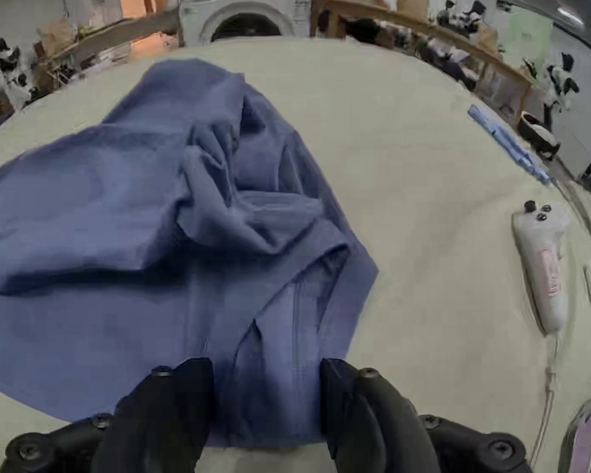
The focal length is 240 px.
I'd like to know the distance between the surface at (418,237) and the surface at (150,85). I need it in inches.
Looks like 9.9 in.

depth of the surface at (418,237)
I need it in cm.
Close to 15.4 cm.

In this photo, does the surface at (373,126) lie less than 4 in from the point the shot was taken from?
no

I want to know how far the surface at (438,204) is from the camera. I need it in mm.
About 177 mm.

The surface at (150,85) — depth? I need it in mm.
166 mm, roughly.

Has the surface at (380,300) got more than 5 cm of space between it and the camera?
yes

